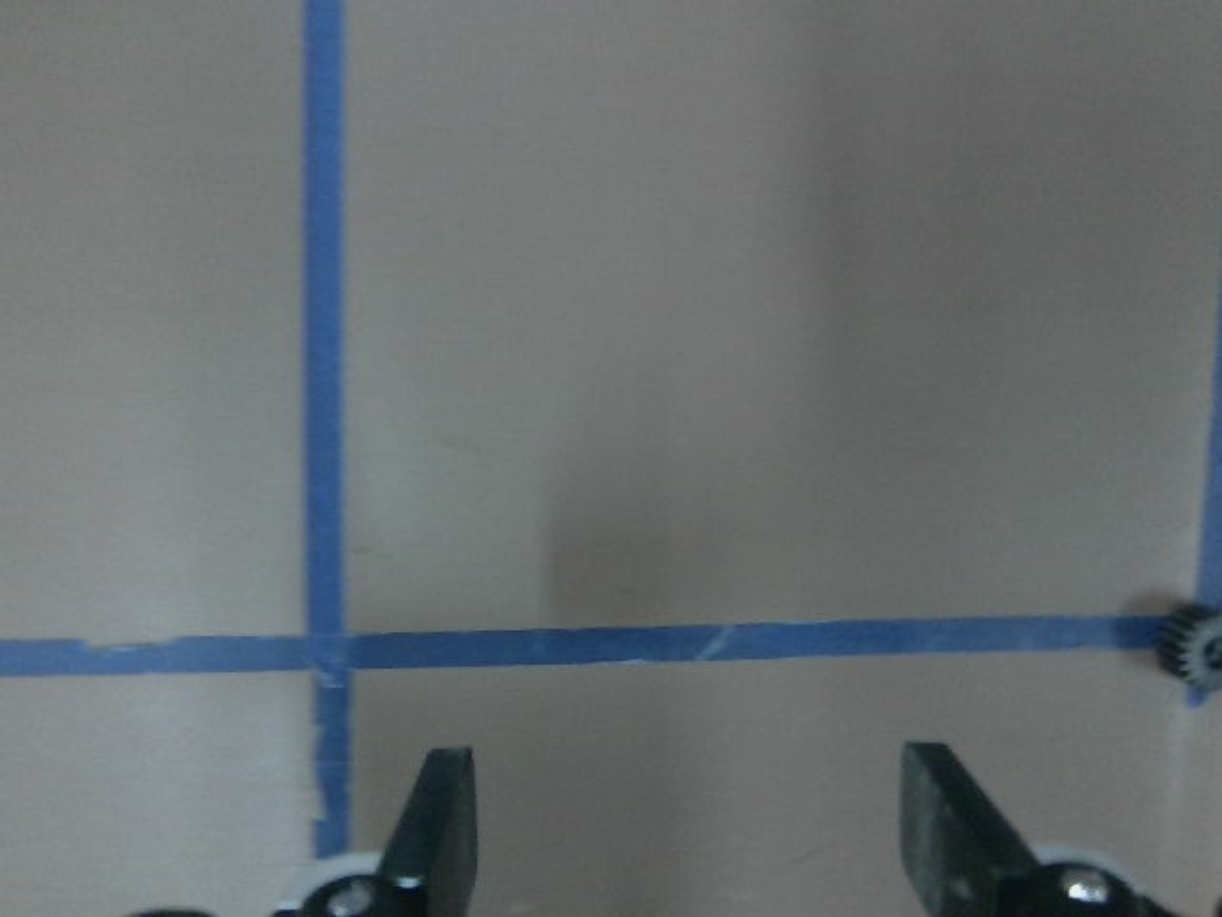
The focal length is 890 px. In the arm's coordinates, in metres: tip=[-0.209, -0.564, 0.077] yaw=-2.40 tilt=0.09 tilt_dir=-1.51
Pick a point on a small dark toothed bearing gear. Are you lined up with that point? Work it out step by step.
Small dark toothed bearing gear: at (1190, 635)
Spot straight below the gripper: (647, 658)
Gap right in the image ≈ 0.153 m
Gap up in the image ≈ 0.001 m
Image right, in the arm's axes = (cos(yaw), sin(yaw)) = (cos(-2.40), sin(-2.40)) = (-0.737, -0.675)
Image up, in the arm's axes = (-sin(yaw), cos(yaw)) = (0.675, -0.737)
Move = gap right × image right + gap up × image up = 0.153 × (-0.737, -0.675) + 0.001 × (0.675, -0.737) = (-0.112, -0.104) m
Goal = tip + move = (-0.209, -0.564) + (-0.112, -0.104) = (-0.321, -0.668) m
Distance to move = √((-0.112)² + (-0.104)²) = 0.153 m
Lined up (within 0.02 m)? 0.153 ≥ 0.02, so no
